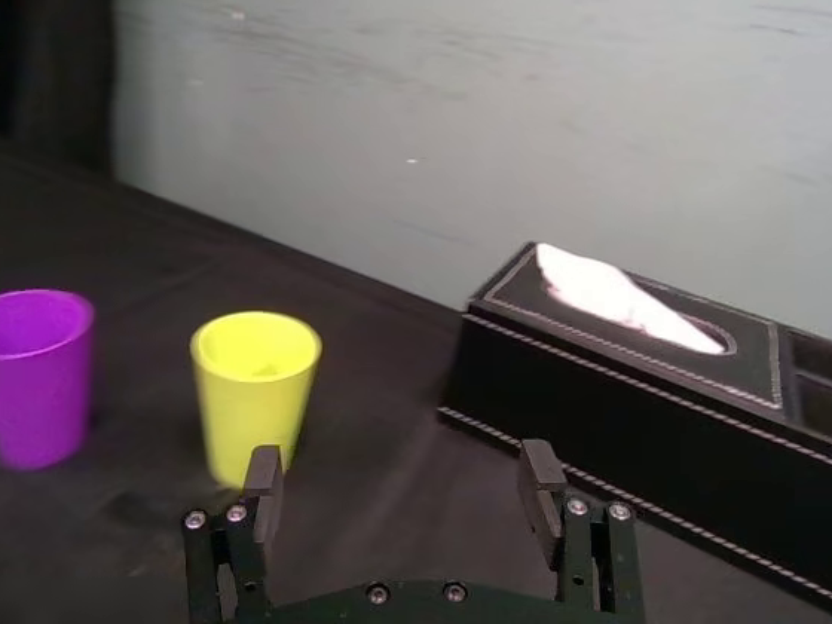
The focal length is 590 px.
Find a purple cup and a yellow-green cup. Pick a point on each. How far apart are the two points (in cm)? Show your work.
Purple cup: at (39, 401), depth ~ 29.0 cm
Yellow-green cup: at (254, 357), depth ~ 33.9 cm
Gap across the image ~ 10.0 cm
Depth gap = 33.9 - 29.0 = 4.9 cm
Distance = sqrt(gap across the image**2 + depth gap**2) = sqrt(10.0**2 + 4.9**2) = 11.1 cm
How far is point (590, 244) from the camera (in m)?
0.698
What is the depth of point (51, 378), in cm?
28.8
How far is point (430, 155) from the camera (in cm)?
76.9
